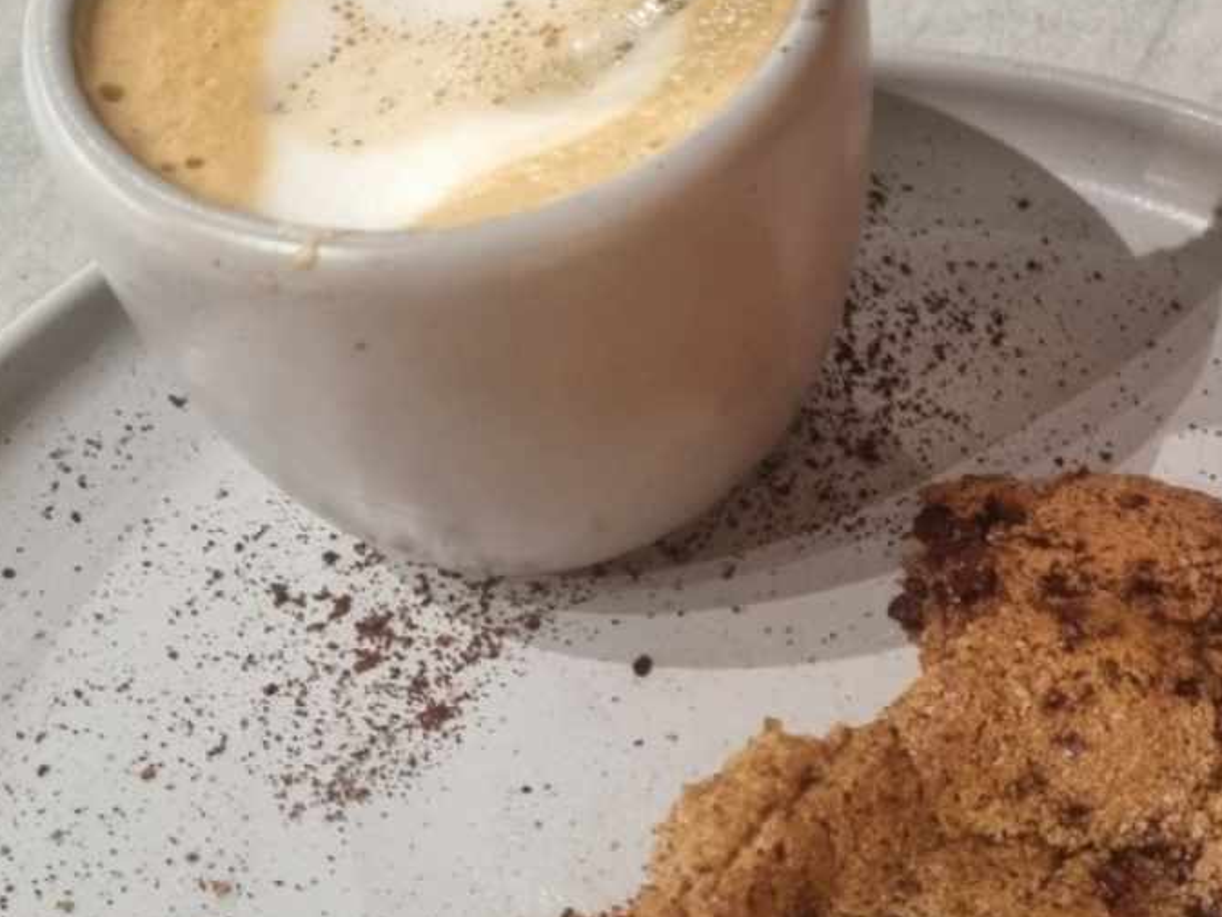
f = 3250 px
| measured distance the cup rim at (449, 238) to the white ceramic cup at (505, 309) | 0.9 centimeters |
